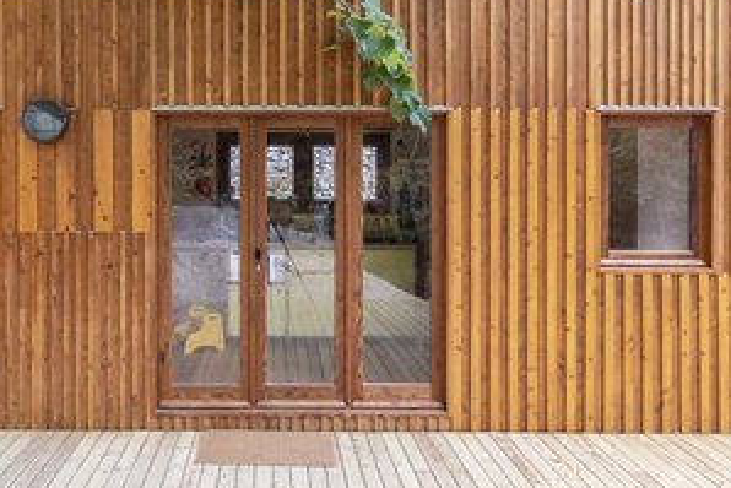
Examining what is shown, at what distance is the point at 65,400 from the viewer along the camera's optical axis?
3.73 metres

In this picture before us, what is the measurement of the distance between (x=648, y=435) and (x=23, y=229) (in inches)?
155

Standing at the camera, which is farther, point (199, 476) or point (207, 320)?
point (207, 320)

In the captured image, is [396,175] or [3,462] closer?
[3,462]

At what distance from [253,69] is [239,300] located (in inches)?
55.5

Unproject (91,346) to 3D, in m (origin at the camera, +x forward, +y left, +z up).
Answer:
(3.73, 1.66, -0.62)

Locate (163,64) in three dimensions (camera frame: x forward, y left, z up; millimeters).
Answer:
(3628, 1225, 1078)

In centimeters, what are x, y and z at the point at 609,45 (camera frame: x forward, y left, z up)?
(406, -144, 122)

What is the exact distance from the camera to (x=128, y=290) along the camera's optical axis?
3.73 m

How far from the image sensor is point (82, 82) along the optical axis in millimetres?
3567

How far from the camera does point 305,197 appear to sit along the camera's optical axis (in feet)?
12.9

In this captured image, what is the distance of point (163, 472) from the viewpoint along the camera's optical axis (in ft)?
10.8

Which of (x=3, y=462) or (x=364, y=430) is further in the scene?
(x=364, y=430)

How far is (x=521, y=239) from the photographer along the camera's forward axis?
4081mm

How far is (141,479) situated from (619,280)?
2.97 meters

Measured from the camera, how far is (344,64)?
376cm

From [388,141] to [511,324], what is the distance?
1.33 m

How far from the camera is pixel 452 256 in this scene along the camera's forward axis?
4.03 meters

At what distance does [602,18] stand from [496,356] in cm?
214

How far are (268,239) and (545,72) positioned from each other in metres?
1.96

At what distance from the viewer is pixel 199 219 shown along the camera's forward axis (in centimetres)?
386
